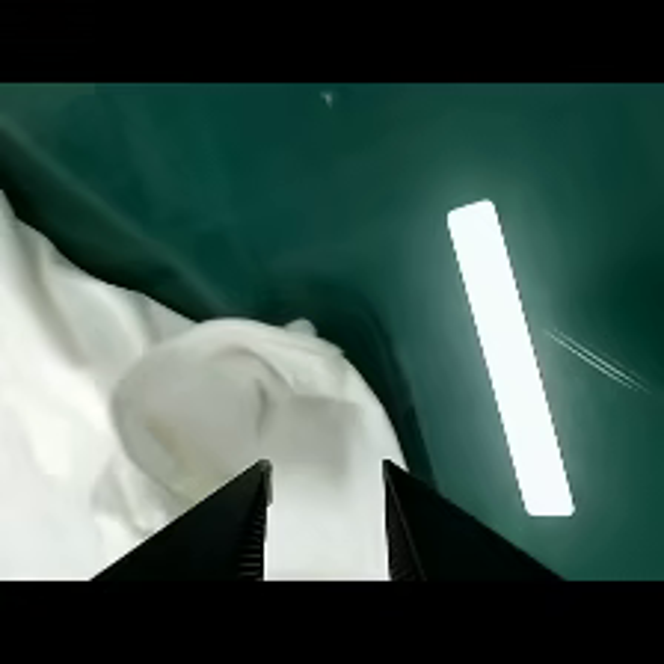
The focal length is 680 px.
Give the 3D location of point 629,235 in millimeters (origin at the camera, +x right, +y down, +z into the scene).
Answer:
(96, -38, 193)

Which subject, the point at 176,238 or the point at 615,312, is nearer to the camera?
the point at 615,312

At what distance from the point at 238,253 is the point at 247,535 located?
0.162 m

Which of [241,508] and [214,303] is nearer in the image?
[241,508]

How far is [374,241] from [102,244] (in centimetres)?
14.8

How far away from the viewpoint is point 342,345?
0.262m

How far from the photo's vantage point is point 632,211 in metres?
0.191

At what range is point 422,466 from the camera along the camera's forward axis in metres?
0.259

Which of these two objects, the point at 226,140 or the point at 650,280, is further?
the point at 226,140

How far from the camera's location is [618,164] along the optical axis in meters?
0.189

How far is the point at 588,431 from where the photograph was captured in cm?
21.7

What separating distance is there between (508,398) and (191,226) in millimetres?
148

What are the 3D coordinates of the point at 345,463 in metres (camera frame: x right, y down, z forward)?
(0.023, 0.038, 0.270)

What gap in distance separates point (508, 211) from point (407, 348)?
60 millimetres

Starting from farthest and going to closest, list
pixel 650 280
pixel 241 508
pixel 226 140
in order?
pixel 226 140 → pixel 650 280 → pixel 241 508

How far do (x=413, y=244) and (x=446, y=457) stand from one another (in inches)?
3.13

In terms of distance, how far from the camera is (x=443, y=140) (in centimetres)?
21.5

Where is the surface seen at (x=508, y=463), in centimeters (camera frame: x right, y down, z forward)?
(7.7, 3.3, 23.7)

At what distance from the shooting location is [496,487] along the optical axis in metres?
0.243

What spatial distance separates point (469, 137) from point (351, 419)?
0.109 m

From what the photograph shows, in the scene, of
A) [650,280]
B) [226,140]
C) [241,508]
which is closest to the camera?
[241,508]

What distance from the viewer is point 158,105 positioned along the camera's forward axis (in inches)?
11.00

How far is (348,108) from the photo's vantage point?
23.0 cm
